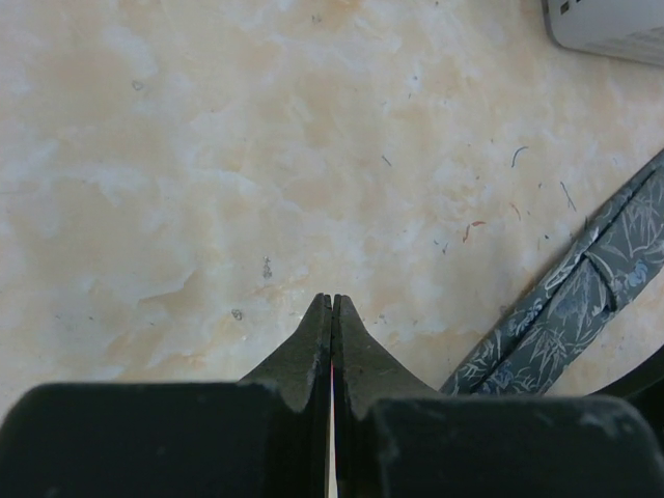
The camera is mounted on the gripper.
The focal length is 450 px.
Q1. I want to know how far the point at (171, 351) is from the camera.
(1) 7.5in (2) 3.9in (3) 14.4in (4) 27.7in
A1. 1

Q2. Which is the more distant of the point at (29, 185) and the point at (418, 214)?
(1) the point at (418, 214) (2) the point at (29, 185)
A2. 1

Q3. In this picture, how far from the camera is the point at (430, 228)?
(1) 90.8in (2) 43.7in (3) 21.1in (4) 10.1in
A3. 4

Q4. Work out which of the point at (566, 310) and the point at (366, 273) is closer to the camera.
(1) the point at (566, 310) (2) the point at (366, 273)
A4. 2

Q5. Guess how far the point at (300, 99) is from the lens.
(1) 26.9in (2) 9.0in (3) 18.6in (4) 12.9in
A5. 2

